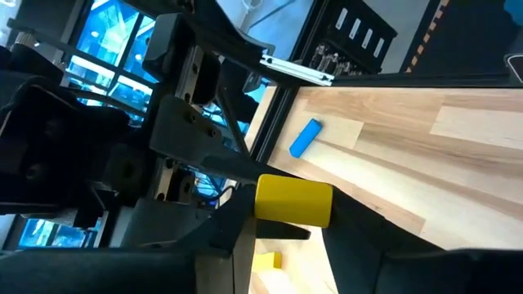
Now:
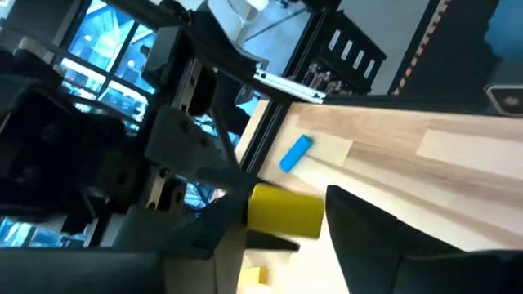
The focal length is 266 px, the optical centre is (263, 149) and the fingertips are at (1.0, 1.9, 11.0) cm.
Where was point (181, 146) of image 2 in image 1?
[186, 136]
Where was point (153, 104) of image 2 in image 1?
[156, 95]
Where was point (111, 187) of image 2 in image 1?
[119, 180]
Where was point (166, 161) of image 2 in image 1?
[171, 152]
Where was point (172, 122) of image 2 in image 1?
[176, 112]
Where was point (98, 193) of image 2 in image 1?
[106, 187]
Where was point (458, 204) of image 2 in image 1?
[474, 182]
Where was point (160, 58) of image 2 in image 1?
[160, 46]
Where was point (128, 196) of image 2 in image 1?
[137, 188]
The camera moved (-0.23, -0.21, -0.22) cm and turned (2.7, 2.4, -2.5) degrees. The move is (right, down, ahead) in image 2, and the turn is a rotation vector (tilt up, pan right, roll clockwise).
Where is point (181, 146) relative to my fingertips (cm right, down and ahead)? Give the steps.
Same point in image 1: (186, 136)
Lens distortion: small
Corrected for the turn = (186, 136) rotated by (-2.7, -2.4, 2.5) degrees = (174, 145)
Shift in x = 174 - 181 = -7 px, too small to triangulate
Depth by eye: about 13.9 cm
Right of the camera = (x - centre x) * depth / focal length = (181 - 263) * 13.9 / 266 = -4.3 cm
Down from the camera = (y - centre y) * depth / focal length = (146 - 149) * 13.9 / 266 = -0.2 cm
From the fingertips = (right, down, depth) - fingertips = (-4.3, -0.2, 13.9) - (1.0, 1.9, 11.0) = (-5.3, -2.1, 2.9) cm
Between the fingers? no
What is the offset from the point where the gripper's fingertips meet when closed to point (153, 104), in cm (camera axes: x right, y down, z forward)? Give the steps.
Same point in image 1: (156, 95)
Lens distortion: small
Corrected for the turn = (156, 95) rotated by (-2.7, -2.4, 2.5) degrees = (146, 102)
Shift in x = 146 - 153 = -7 px, too small to triangulate
Depth by eye: about 15.4 cm
Right of the camera = (x - centre x) * depth / focal length = (153 - 263) * 15.4 / 266 = -6.4 cm
Down from the camera = (y - centre y) * depth / focal length = (104 - 149) * 15.4 / 266 = -2.6 cm
From the fingertips = (right, down, depth) - fingertips = (-6.4, -2.6, 15.4) - (1.0, 1.9, 11.0) = (-7.4, -4.5, 4.4) cm
Between the fingers? no
